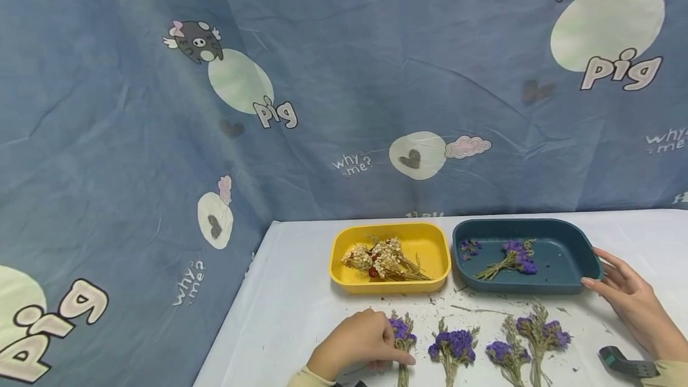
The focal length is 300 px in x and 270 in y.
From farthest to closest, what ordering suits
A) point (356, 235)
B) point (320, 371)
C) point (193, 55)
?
point (356, 235) → point (193, 55) → point (320, 371)

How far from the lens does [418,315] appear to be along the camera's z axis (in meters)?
0.560

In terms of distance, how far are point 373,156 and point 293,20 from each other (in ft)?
1.022

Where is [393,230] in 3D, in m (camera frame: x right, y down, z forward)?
(0.116, 0.096, 0.683)

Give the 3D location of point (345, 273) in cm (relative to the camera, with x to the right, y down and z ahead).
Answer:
(0.5, 19.7, 65.9)

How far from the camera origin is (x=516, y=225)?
619 millimetres

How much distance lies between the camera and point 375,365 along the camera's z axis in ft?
1.581

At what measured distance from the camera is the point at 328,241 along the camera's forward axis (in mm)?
761

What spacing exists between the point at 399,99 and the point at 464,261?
1.276 feet

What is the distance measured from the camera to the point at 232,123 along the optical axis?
0.663m

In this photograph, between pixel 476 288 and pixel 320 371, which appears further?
pixel 476 288

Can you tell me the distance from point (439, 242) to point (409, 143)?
261mm

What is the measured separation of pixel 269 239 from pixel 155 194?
387 millimetres

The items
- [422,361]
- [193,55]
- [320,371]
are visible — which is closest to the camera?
[320,371]

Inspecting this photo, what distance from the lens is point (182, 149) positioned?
54.7cm

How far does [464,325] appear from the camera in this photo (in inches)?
20.66

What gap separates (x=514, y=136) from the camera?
0.566m

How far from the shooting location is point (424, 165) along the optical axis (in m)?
0.627

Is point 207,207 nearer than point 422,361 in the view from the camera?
No

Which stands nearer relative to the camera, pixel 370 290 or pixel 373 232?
pixel 370 290

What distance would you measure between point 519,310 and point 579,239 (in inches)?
8.52

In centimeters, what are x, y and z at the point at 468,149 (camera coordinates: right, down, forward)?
(26.3, -10.2, 60.8)

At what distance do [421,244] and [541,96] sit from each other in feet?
1.324
